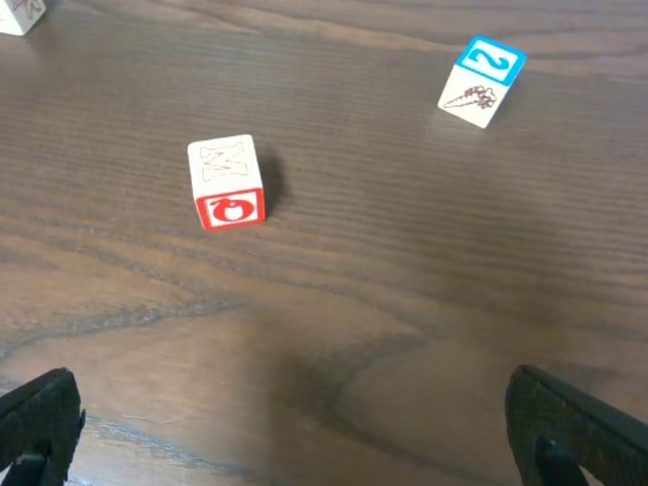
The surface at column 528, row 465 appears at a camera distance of 8.7 cm.
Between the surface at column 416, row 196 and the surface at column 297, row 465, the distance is 13.6 cm.
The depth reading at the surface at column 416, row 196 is 22.6 cm.
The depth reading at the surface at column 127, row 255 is 19.8 cm.
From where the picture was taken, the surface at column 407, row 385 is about 18.2 cm away.
